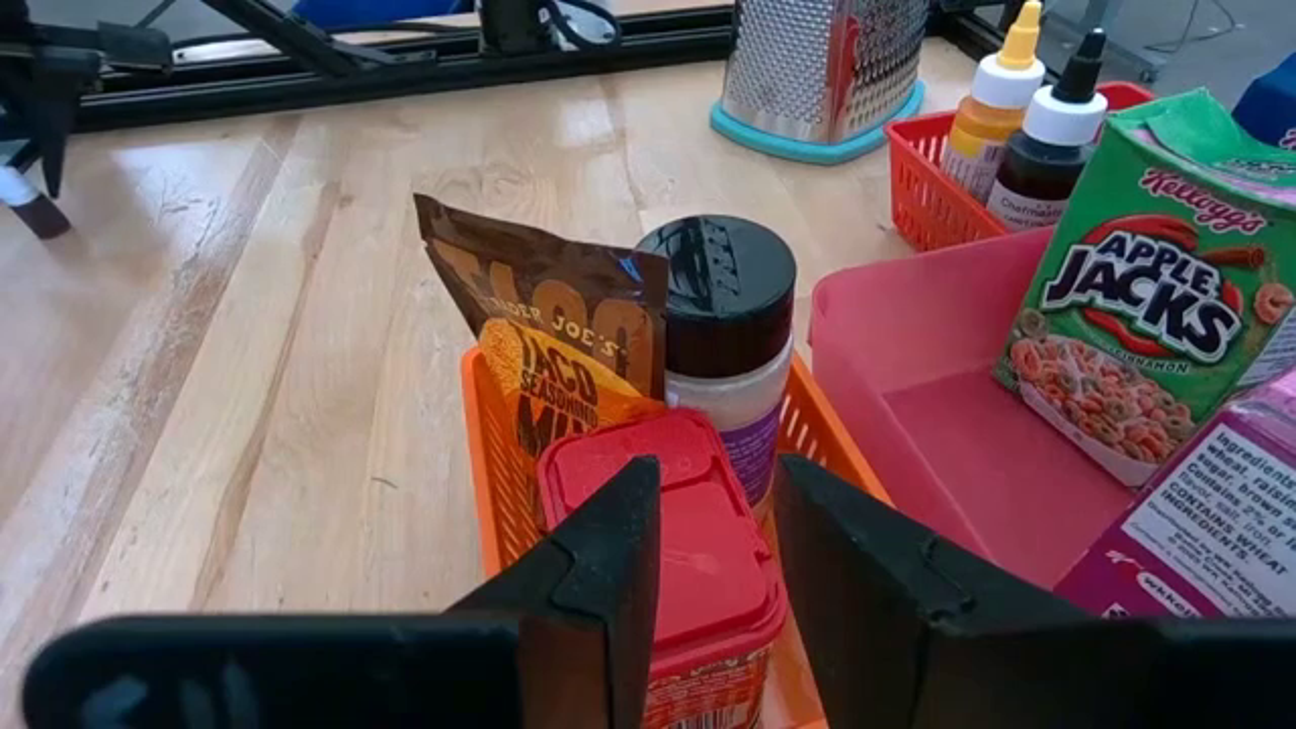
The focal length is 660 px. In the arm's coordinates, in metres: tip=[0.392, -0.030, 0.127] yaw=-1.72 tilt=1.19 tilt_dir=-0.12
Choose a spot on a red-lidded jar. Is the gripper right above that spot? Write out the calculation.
Red-lidded jar: at (721, 596)
Spot straight below the gripper: (714, 607)
Gap right in the image ≈ 0.002 m
Gap up in the image ≈ 0.002 m
Image right, in the arm's axes = (cos(yaw), sin(yaw)) = (cos(-1.72), sin(-1.72)) = (-0.149, -0.989)
Image up, in the arm's axes = (-sin(yaw), cos(yaw)) = (0.989, -0.149)
Move = gap right * image right + gap up * image up = 0.002 * (-0.149, -0.989) + 0.002 * (0.989, -0.149) = (0.002, -0.002) m
New position = tip + move = (0.392, -0.030) + (0.002, -0.002) = (0.394, -0.032) m
Length of the move = sqrt(0.002^2 + (-0.002)^2) = 0.003 m
Lined up (within 0.02 m)? 0.003 < 0.02, so yes
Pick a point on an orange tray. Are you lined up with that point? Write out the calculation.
Orange tray: at (813, 432)
Spot straight below the gripper: (714, 607)
Gap right in the image ≈ 0.038 m
Gap up in the image ≈ 0.077 m
Image right, in the arm's axes = (cos(yaw), sin(yaw)) = (cos(-1.72), sin(-1.72)) = (-0.149, -0.989)
Image up, in the arm's axes = (-sin(yaw), cos(yaw)) = (0.989, -0.149)
Move = gap right * image right + gap up * image up = 0.038 * (-0.149, -0.989) + 0.077 * (0.989, -0.149) = (0.070, -0.049) m
New position = tip + move = (0.392, -0.030) + (0.070, -0.049) = (0.462, -0.079) m
Length of the move = sqrt(0.070^2 + (-0.049)^2) = 0.085 m
Lined up (within 0.02 m)? 0.085 >= 0.02, so no
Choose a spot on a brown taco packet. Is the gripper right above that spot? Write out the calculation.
Brown taco packet: at (559, 300)
Spot straight below the gripper: (714, 607)
Gap right in the image ≈ -0.035 m
Gap up in the image ≈ 0.070 m
Image right, in the arm's axes = (cos(yaw), sin(yaw)) = (cos(-1.72), sin(-1.72)) = (-0.149, -0.989)
Image up, in the arm's axes = (-sin(yaw), cos(yaw)) = (0.989, -0.149)
Move = gap right * image right + gap up * image up = -0.035 * (-0.149, -0.989) + 0.070 * (0.989, -0.149) = (0.074, 0.024) m
New position = tip + move = (0.392, -0.030) + (0.074, 0.024) = (0.466, -0.006) m
Length of the move = sqrt(0.074^2 + 0.024^2) = 0.078 m
Lined up (within 0.02 m)? 0.078 >= 0.02, so no
